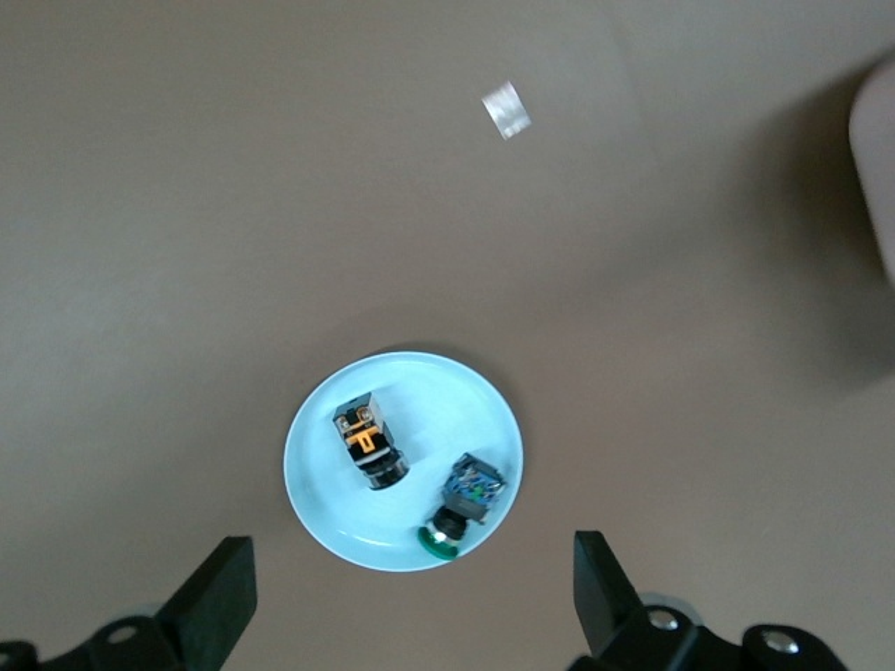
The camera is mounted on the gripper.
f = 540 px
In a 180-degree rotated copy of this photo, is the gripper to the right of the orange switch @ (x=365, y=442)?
No
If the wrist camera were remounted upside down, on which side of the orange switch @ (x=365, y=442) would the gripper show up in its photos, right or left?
Left
